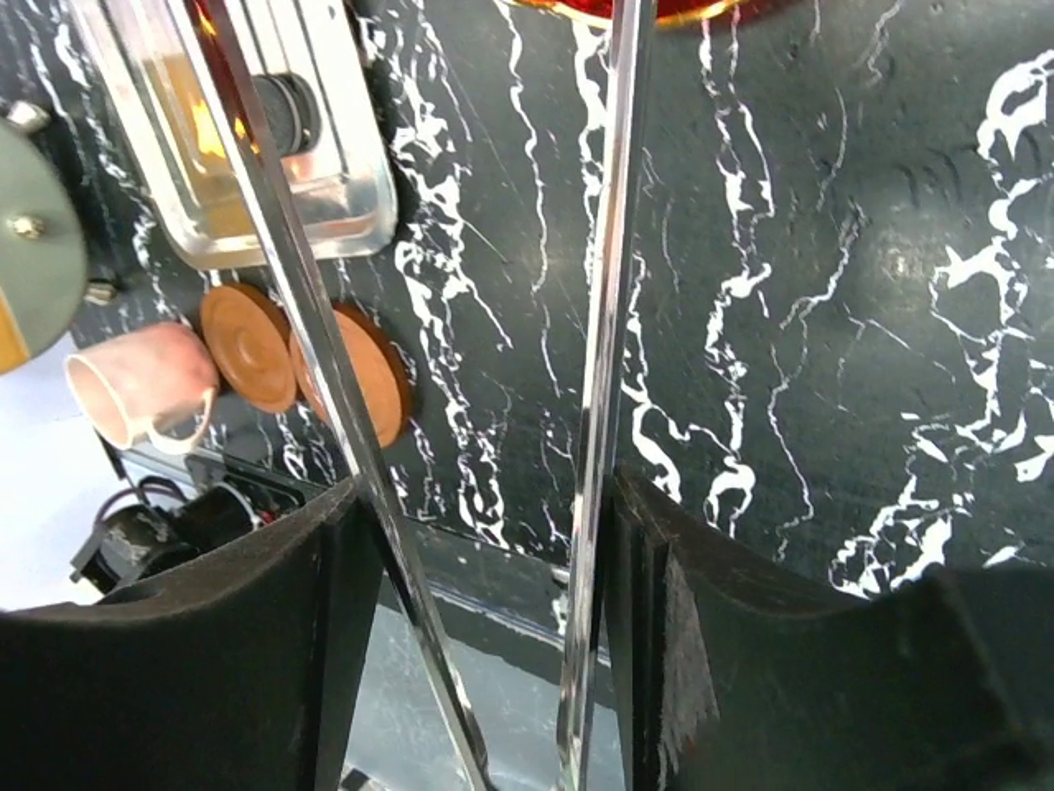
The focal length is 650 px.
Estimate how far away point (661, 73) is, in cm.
25.7
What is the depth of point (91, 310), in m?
0.672
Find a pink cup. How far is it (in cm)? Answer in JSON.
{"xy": [140, 379], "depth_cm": 51.6}
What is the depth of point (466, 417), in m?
0.416
